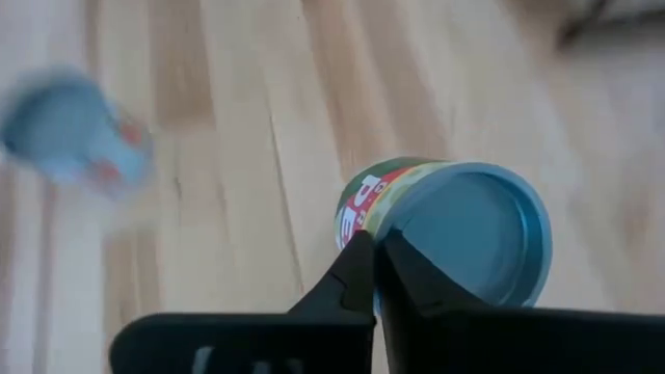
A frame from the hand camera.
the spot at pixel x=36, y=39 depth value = 0.29 meters
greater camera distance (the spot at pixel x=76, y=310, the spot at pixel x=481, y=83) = the spot at pixel x=481, y=83
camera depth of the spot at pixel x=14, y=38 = 0.29 meters
